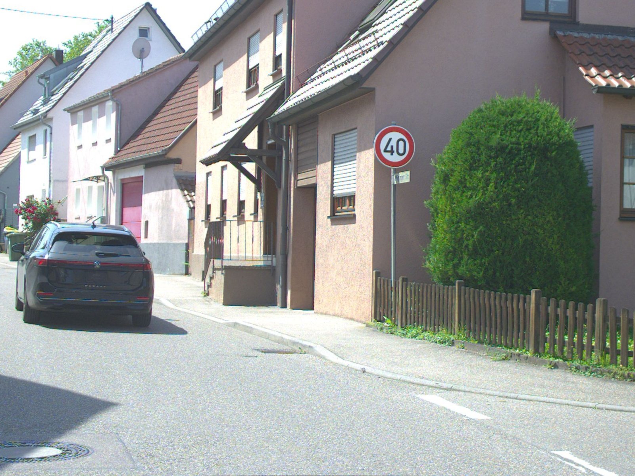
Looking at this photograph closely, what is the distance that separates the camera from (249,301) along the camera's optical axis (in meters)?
25.3

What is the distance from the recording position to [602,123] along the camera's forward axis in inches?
764

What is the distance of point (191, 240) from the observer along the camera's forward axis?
39.4m

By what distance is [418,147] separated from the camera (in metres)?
19.2

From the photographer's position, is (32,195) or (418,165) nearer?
(418,165)

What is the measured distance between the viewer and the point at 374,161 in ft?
65.5

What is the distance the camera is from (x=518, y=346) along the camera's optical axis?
15.5m

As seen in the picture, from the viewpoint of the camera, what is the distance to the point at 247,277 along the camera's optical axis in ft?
82.9

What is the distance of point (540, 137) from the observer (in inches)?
693

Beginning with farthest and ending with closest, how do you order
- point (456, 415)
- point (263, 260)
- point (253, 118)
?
point (253, 118) > point (263, 260) > point (456, 415)

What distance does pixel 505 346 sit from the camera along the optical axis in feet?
52.0

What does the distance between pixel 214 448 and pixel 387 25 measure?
46.4ft

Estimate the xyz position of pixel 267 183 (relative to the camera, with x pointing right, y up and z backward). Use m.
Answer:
(-0.99, 1.09, -27.05)

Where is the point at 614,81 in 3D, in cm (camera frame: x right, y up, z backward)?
(411, 215, -1889)

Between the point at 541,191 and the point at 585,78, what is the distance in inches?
131

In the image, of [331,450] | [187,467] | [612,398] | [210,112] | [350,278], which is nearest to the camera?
[187,467]

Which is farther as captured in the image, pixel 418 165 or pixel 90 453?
pixel 418 165

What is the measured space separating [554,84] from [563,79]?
165 mm

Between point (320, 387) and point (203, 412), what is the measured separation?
8.21ft

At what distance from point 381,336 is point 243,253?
1197cm

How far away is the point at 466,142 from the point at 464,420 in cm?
745

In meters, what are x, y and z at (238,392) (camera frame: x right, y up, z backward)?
(-0.73, -1.41, -12.51)

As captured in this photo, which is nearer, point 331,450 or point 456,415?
point 331,450
